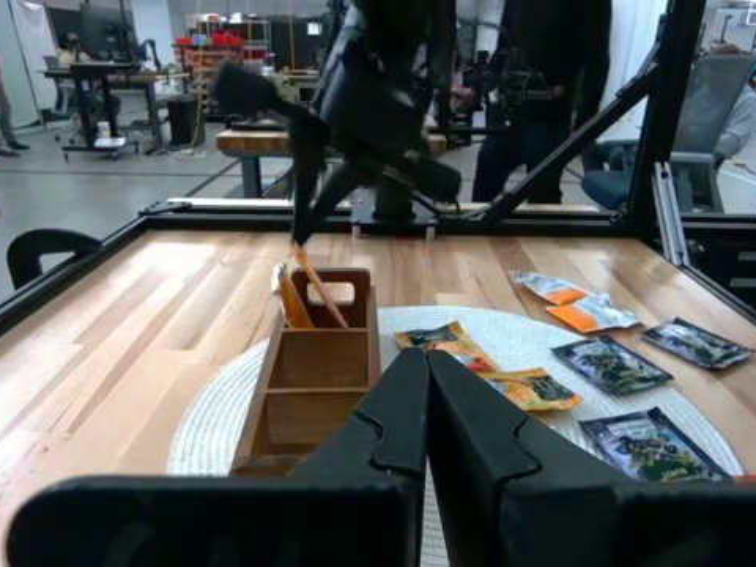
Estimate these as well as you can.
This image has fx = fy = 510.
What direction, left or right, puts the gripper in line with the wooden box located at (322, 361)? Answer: Left.
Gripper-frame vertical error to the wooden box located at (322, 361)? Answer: Down 4.9 inches.
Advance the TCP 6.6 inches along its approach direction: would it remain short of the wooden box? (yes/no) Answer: Yes.
